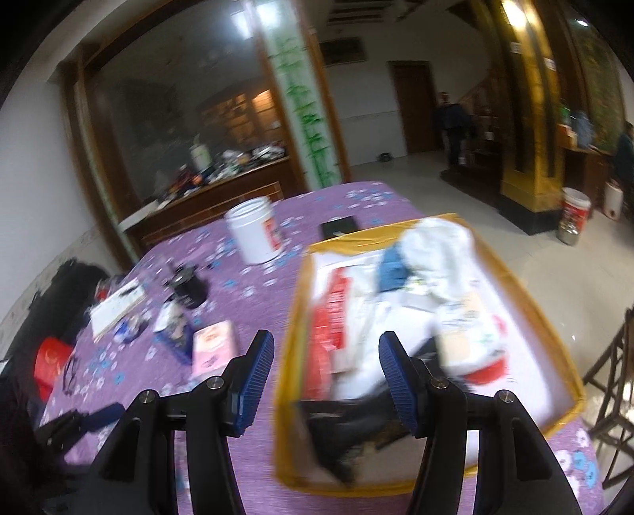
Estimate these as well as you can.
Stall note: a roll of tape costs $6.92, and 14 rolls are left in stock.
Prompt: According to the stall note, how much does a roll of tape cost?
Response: A roll of tape costs $6.92.

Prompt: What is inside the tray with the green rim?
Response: The rim is yellow, not green; it holds bags and packets.

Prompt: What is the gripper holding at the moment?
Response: The gripper isn't holding anything; its jaws are open and empty.

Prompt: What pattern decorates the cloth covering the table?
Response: Flowers

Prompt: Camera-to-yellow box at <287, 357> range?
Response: approx. 20.7 centimeters

